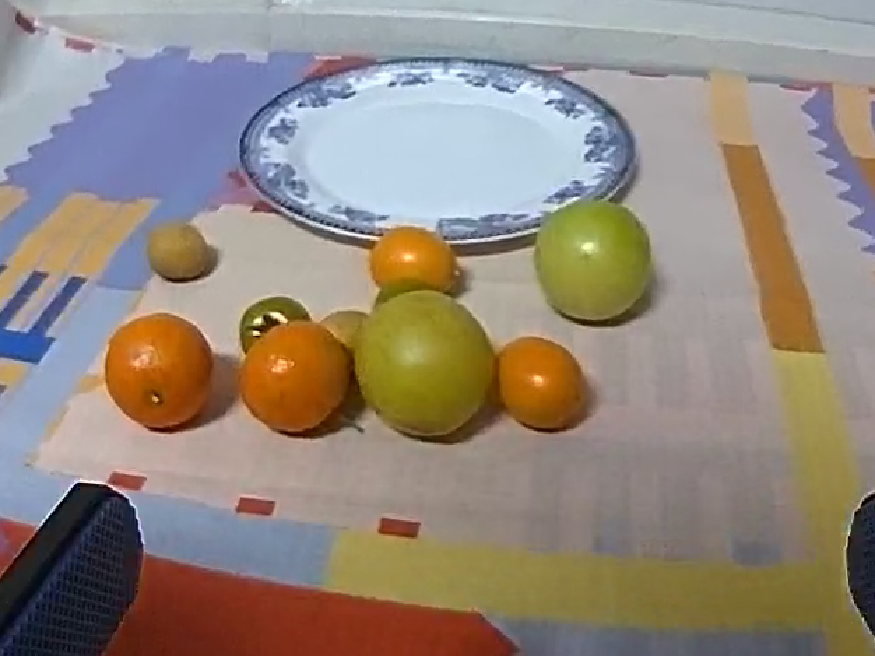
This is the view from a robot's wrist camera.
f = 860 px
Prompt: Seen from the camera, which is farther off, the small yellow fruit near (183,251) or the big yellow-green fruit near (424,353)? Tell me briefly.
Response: The small yellow fruit is farther.

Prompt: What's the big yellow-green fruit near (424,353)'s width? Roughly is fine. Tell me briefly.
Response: Close to 0.05m.

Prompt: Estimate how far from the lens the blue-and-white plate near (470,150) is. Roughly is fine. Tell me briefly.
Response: 0.49m, roughly.

